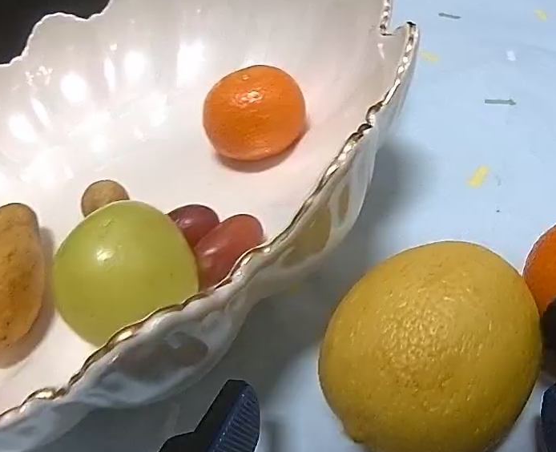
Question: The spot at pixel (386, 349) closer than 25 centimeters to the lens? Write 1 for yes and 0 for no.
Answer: 1

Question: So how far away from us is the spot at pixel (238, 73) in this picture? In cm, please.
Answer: ~20.7 centimeters

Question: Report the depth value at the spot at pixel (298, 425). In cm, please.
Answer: ~13.8 centimeters

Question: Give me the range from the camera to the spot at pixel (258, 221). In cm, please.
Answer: ~17.9 centimeters

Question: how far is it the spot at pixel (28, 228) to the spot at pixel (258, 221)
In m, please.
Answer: ~0.101 meters

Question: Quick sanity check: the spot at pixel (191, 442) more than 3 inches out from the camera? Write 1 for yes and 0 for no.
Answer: 1

